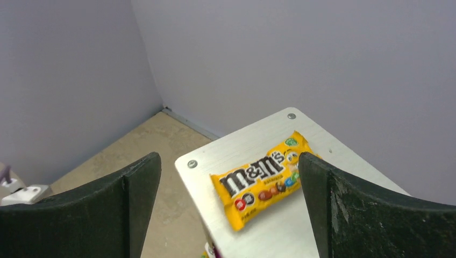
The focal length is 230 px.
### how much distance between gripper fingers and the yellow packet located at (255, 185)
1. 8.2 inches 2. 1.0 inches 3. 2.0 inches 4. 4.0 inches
4

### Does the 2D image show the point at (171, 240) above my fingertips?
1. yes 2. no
2

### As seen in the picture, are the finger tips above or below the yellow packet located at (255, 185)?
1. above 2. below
1

